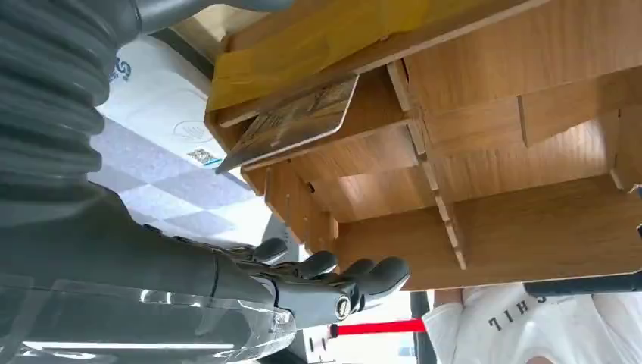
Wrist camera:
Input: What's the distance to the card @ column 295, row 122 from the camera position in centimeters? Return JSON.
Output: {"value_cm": 13.0}
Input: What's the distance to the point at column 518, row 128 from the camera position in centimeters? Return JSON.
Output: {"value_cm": 18.3}
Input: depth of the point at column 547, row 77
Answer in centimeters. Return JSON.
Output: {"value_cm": 14.9}
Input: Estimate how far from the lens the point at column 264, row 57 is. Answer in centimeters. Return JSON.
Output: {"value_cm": 17.8}
